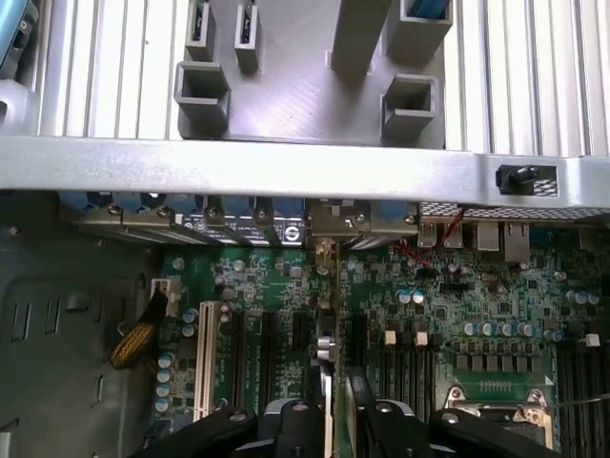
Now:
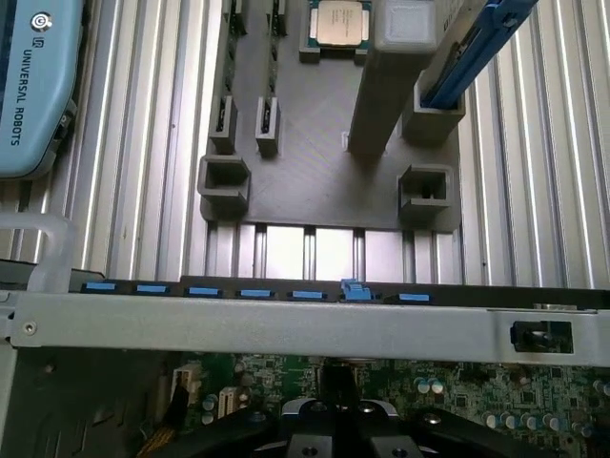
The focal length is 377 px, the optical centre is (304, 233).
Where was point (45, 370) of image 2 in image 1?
[9, 232]
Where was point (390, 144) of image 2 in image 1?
[375, 60]
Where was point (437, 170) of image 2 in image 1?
[422, 81]
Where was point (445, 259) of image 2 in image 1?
hidden
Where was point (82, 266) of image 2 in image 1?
hidden
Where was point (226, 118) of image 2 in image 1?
[203, 27]
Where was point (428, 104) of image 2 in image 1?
[414, 13]
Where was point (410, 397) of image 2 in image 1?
[391, 309]
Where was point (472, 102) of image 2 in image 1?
[459, 22]
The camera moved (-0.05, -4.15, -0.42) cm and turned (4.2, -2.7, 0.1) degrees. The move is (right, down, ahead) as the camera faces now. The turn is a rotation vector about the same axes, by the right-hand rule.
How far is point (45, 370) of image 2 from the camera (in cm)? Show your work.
Same point in image 1: (9, 232)
Lens distortion: small
Corrected for the turn = (9, 232) rotated by (-4.2, 2.7, -0.1) degrees = (36, 260)
Disparity in y = 260 - 370 = -110 px
Pixels from centre = 260 - 233 = 27 px
Depth = (focal length × move down - pixels from centre × move ahead) / disparity = (377 × (-4.15) - 27 × (-0.42)) / (-110) = (-1564.55 - (-11.34)) / (-110) = -1553.21 / (-110) = 14.1 cm
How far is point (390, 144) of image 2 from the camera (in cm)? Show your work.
Same point in image 1: (375, 60)
Lens distortion: small
Corrected for the turn = (375, 60) rotated by (-4.2, 2.7, -0.1) degrees = (391, 91)
Disparity in y = 91 - 144 = -53 px
Pixels from centre = 91 - 233 = -142 px
Depth = (focal length × move down - pixels from centre × move ahead) / disparity = (377 × (-4.15) - (-142) × (-0.42)) / (-53) = (-1564.55 - 59.64) / (-53) = -1624.19 / (-53) = 30.6 cm
